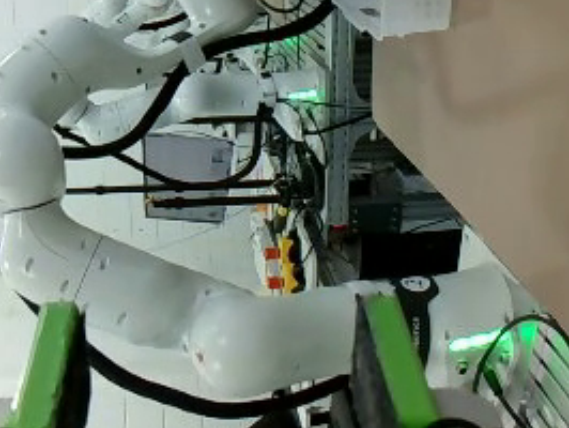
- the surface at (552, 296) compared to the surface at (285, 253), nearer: the surface at (552, 296)
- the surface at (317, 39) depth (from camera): 6.6 feet
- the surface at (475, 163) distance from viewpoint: 2.3 feet
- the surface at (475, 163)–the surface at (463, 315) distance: 0.9 feet
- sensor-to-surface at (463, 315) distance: 3.0 feet
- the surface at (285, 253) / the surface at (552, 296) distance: 5.4 feet
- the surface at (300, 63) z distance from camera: 7.3 feet
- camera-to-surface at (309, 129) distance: 6.7 feet
